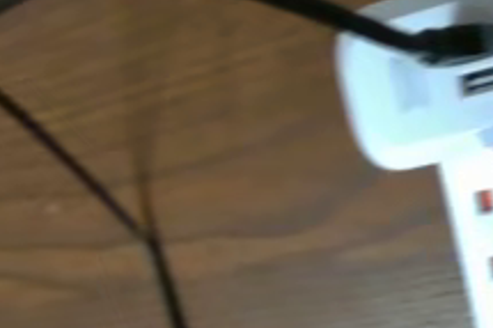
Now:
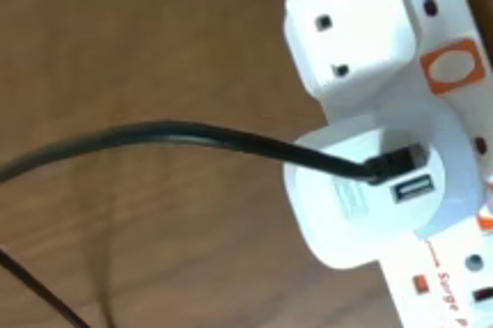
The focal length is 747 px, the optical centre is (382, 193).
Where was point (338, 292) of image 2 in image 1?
[396, 202]
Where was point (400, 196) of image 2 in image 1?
[468, 88]
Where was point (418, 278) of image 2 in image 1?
[484, 194]
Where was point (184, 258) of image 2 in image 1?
[234, 144]
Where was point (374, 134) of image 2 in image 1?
[447, 8]
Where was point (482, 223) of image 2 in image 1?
out of view
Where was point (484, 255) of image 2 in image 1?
out of view
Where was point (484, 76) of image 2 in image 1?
out of view
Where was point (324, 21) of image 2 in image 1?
out of view
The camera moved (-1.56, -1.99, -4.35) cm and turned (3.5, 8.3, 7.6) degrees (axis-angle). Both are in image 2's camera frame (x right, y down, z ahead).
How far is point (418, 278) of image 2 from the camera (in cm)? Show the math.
Match in image 1: (484, 194)
Lens distortion: small
Corrected for the turn = (484, 194) rotated by (-3.5, -8.3, -7.6) degrees = (378, 233)
Parallax in y = 233 - 278 = -45 px
Pixels from centre = 233 - 193 = 40 px
Depth = (focal length * move down - pixels from centre * move ahead) / parallax = (747 * (-1.99) - 40 * (-4.35)) / (-45) = (-1486.53 - (-174)) / (-45) = -1312.53 / (-45) = 29.2 cm
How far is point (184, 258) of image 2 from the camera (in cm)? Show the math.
Match in image 1: (234, 144)
Lens distortion: small
Corrected for the turn = (234, 144) rotated by (-3.5, -8.3, -7.6) degrees = (116, 217)
Parallax in x = 116 - 184 = -68 px
Pixels from centre = 116 - 382 = -266 px
Depth = (focal length * move right - pixels from centre * move ahead) / parallax = (747 * (-1.56) - (-266) * (-4.35)) / (-68) = (-1165.32 - 1157.1) / (-68) = -2322.42 / (-68) = 34.2 cm
